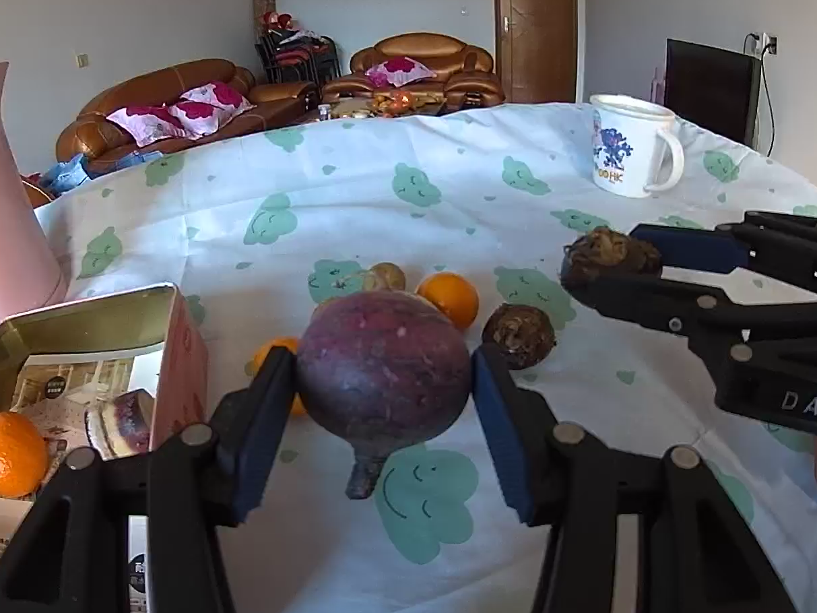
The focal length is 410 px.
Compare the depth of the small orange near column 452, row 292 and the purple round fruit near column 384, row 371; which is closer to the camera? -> The purple round fruit.
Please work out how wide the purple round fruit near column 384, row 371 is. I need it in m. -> 0.044 m.
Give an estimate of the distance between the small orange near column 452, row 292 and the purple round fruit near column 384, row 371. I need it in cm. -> 13.0 cm.
